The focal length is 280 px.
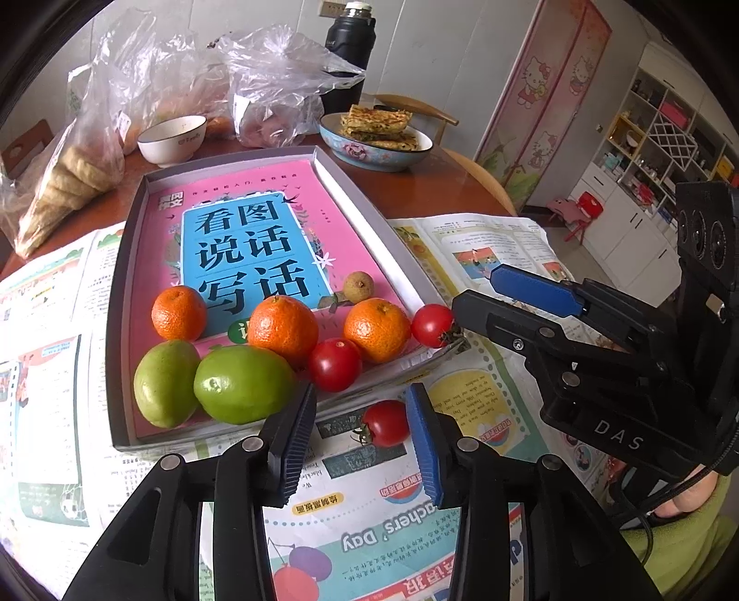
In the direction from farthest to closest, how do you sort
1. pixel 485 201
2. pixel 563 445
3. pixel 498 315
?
1. pixel 485 201
2. pixel 563 445
3. pixel 498 315

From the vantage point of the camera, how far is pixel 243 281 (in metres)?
0.207

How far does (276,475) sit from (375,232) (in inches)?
8.63

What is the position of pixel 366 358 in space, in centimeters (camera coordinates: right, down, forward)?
(0.2, 2.5, 17.3)

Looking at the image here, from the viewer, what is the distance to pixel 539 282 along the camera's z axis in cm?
13.9

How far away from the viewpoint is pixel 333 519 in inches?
5.25

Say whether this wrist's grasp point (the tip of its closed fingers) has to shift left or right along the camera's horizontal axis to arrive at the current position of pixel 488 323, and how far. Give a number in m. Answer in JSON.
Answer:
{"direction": "right", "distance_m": 0.058}

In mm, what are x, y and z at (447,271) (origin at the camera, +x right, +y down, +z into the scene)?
(85, -46, 278)

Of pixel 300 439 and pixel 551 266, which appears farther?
pixel 551 266

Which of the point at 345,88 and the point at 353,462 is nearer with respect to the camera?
the point at 353,462

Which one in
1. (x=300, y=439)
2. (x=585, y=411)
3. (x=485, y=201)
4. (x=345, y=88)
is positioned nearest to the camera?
(x=585, y=411)

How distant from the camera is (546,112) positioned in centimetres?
122.5

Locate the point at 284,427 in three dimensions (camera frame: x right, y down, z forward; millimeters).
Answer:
(-26, 37, 87)

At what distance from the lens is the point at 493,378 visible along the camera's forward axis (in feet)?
0.707

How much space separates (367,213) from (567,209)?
2.815m

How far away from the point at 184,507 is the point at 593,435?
12.6 cm

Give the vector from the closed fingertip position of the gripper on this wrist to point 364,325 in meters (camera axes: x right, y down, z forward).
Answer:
(0.000, -0.030, 0.038)

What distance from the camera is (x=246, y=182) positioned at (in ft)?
0.944

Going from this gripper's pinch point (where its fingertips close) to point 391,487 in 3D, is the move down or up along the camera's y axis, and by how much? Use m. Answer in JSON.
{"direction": "down", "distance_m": 0.069}

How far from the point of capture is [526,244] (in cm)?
36.6

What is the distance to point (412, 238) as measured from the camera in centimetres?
30.0

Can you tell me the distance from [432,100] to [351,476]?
1.492 metres

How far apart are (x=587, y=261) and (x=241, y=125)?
2.940m

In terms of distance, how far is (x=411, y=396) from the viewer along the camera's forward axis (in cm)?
10.9

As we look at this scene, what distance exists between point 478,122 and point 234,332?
1.690m

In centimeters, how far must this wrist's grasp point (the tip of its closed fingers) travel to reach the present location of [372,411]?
3.7

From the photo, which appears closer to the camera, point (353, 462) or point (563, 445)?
point (353, 462)
